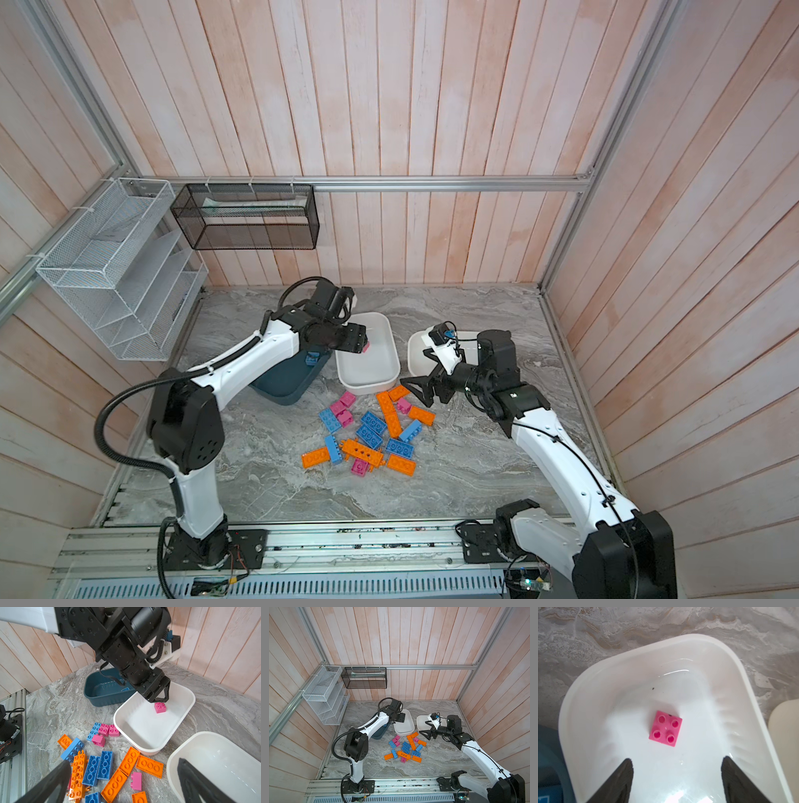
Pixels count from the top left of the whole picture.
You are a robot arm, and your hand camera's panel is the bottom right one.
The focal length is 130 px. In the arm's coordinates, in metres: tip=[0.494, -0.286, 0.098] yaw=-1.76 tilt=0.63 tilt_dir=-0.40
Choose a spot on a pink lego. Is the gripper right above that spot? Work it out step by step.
Pink lego: at (665, 729)
Spot straight below the gripper: (667, 745)
Offset right in the picture ~ -0.002 m
Offset up in the picture ~ 0.017 m
Picture right, in the arm's axes = (cos(yaw), sin(yaw)) = (cos(-1.76), sin(-1.76)) = (-0.188, -0.982)
Picture up, in the arm's axes = (-sin(yaw), cos(yaw)) = (0.982, -0.188)
Move = offset right * picture right + offset up * picture up = -0.002 * (-0.188, -0.982) + 0.017 * (0.982, -0.188) = (0.017, -0.001) m
New position = tip + move = (0.494, -0.286) + (0.017, -0.001) = (0.511, -0.287) m
Distance to move = sqrt(0.017**2 + (-0.001)**2) = 0.017 m
Lined up (within 0.02 m)? 0.017 < 0.02, so yes
